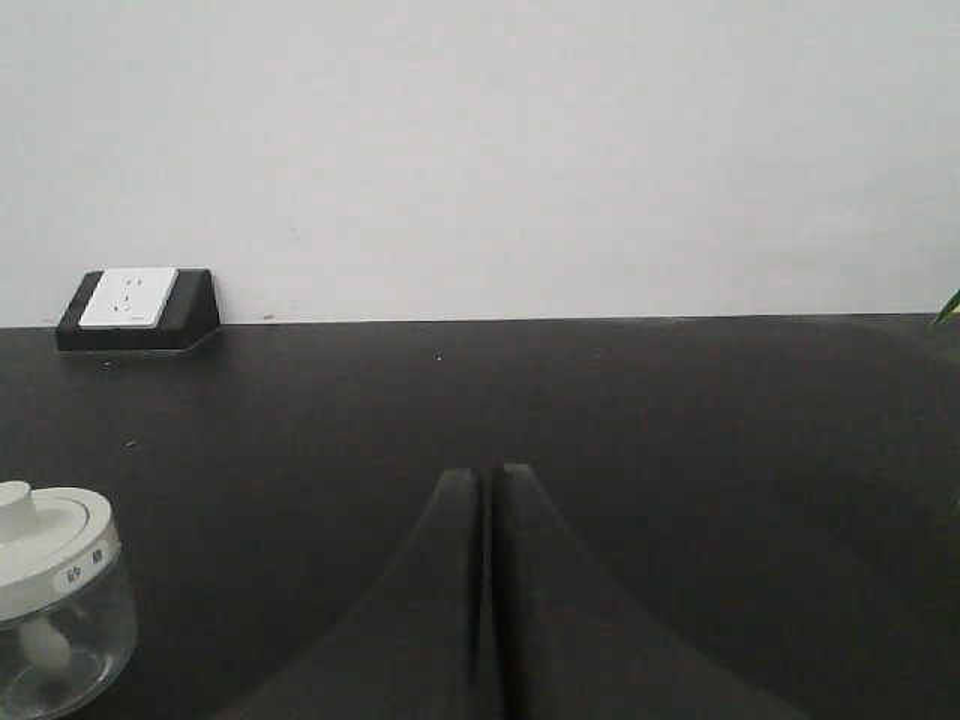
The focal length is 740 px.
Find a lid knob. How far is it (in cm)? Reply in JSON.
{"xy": [18, 513], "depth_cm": 32.5}
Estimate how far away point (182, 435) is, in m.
0.610
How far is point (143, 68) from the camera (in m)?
0.793
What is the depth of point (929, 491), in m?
0.490
